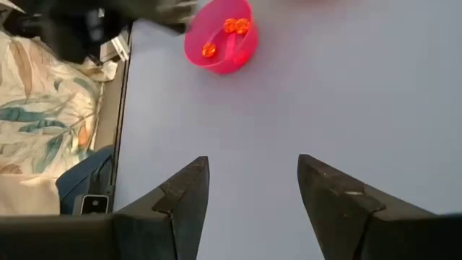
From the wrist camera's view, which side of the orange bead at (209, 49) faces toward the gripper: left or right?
Right.
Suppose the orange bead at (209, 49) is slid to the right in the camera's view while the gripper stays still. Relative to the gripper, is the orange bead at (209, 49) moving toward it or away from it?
Toward it.
